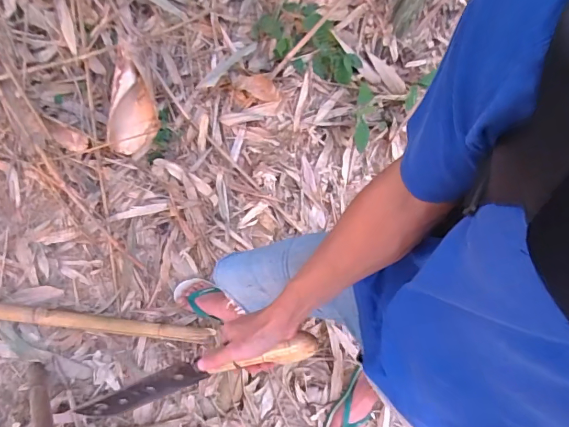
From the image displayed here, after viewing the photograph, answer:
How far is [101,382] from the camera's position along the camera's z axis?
1212 mm

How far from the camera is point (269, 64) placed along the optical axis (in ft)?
4.506

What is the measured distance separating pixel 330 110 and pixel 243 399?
36.93 inches

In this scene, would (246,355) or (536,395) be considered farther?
(246,355)

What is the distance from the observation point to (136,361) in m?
1.247

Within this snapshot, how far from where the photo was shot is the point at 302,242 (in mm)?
729

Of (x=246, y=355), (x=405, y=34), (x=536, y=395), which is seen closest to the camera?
(x=536, y=395)

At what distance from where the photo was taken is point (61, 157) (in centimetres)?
132.2

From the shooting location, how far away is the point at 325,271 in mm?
500

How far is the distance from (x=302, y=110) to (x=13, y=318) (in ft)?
3.583

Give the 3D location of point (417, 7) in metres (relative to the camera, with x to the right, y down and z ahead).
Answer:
(0.410, -0.638, 1.342)

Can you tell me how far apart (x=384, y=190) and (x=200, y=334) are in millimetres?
960

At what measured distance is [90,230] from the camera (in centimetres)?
132.7

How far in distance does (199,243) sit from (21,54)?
88.9 centimetres

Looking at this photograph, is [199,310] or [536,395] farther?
[199,310]

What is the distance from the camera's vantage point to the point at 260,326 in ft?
1.784

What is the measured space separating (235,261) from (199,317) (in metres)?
0.558

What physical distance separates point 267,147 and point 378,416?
0.928m

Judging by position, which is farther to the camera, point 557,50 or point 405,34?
point 405,34

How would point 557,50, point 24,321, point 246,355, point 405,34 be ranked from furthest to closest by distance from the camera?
point 405,34 > point 24,321 > point 246,355 > point 557,50

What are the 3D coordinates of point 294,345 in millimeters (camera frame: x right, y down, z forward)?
(13, 182, 581)

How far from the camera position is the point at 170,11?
1344 mm

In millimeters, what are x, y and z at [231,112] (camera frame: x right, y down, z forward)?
(-173, -325, 1350)
